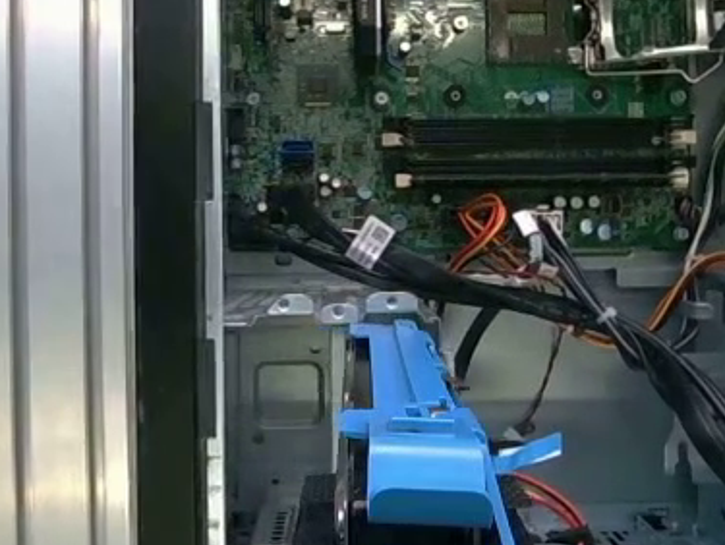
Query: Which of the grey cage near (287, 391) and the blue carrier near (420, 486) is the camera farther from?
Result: The grey cage
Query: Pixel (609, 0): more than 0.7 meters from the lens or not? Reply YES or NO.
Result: NO
